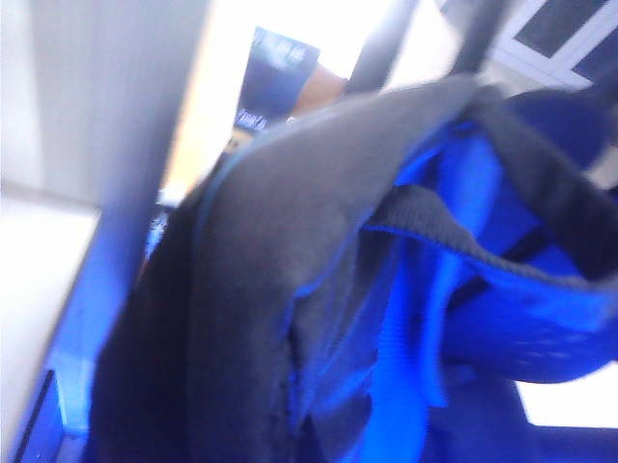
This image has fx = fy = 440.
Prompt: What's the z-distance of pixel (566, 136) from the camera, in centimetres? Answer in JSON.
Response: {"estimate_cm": 35}

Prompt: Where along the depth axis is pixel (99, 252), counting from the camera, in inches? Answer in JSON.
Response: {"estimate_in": 10}

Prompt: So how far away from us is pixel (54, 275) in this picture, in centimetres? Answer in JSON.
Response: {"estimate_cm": 20}

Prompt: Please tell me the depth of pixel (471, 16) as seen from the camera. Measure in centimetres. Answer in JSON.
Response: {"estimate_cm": 41}

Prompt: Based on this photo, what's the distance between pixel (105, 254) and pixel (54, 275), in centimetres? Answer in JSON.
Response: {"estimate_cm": 5}

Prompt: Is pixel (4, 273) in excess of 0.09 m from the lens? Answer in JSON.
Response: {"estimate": true}

